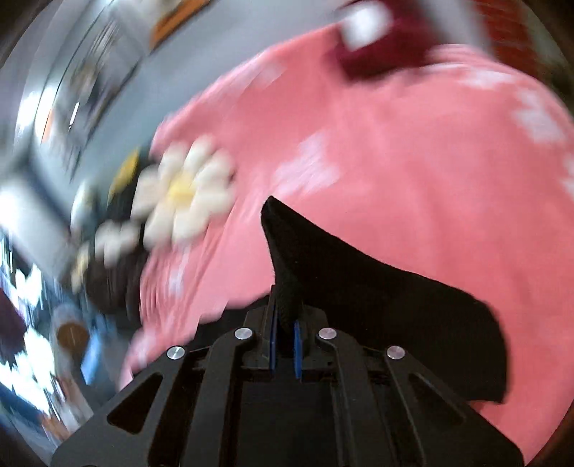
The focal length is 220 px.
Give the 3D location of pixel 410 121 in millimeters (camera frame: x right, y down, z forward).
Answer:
(275, -249, 387)

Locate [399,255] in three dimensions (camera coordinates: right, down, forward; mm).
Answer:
(164, 33, 291)

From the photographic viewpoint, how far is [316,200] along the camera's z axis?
497 mm

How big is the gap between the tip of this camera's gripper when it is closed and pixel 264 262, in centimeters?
29.7

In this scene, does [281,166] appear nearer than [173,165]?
Yes

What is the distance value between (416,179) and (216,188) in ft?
2.424

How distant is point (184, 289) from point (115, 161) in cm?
133.1

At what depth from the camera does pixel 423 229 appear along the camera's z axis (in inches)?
11.83

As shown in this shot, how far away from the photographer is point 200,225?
0.801m

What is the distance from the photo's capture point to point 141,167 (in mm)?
985

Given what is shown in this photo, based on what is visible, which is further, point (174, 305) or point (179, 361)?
point (174, 305)

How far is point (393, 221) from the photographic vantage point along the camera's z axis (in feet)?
1.127

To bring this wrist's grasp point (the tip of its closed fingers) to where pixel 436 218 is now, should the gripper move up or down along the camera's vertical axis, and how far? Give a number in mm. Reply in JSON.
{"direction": "up", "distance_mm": 61}

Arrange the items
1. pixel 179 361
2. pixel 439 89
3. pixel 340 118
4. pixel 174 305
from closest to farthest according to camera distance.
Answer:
pixel 179 361 < pixel 439 89 < pixel 174 305 < pixel 340 118

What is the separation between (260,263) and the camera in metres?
0.425

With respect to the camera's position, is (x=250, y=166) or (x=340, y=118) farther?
(x=250, y=166)

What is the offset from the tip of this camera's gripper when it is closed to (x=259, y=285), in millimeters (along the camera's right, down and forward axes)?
(-50, 55, 249)

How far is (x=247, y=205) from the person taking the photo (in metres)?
0.694

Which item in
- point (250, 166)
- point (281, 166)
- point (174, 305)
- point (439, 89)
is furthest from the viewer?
point (250, 166)

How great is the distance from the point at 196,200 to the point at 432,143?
0.818m

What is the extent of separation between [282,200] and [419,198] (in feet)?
1.133

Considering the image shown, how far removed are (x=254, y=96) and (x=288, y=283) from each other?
87.8 cm

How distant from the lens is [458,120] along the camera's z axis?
256 mm

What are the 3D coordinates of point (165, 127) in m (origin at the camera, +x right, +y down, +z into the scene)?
(-0.616, -0.534, 0.893)

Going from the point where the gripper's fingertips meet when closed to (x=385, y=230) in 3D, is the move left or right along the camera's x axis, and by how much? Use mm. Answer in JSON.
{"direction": "right", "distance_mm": 162}

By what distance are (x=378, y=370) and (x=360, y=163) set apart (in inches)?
20.29

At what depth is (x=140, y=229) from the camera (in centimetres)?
78.7
